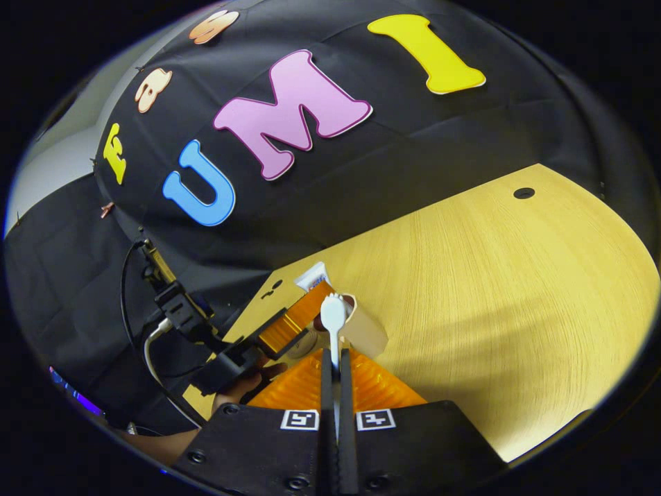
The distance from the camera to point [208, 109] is 445 mm.
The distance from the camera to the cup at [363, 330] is 266 mm.
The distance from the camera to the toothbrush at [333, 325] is 139 mm.
